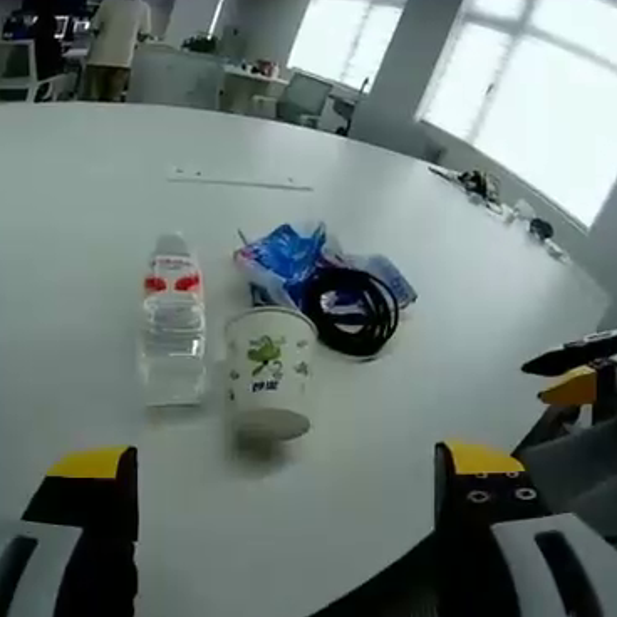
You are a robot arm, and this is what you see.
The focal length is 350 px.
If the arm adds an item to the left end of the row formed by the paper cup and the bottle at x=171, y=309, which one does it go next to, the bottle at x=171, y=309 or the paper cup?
The bottle.

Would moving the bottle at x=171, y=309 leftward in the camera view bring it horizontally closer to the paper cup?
No.

